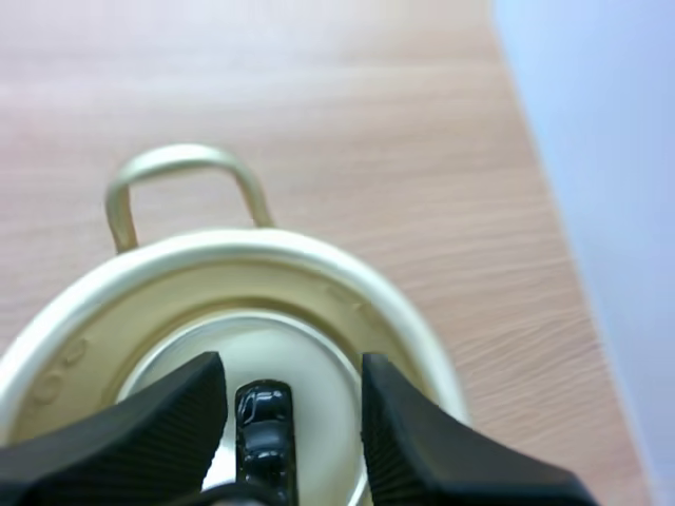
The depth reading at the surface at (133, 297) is 15 centimetres.
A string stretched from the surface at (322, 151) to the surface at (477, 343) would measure 14 centimetres.
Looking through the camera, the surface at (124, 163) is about 22 centimetres away.
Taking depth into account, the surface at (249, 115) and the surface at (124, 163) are 8 centimetres apart.
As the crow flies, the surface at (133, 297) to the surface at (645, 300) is 25 centimetres.
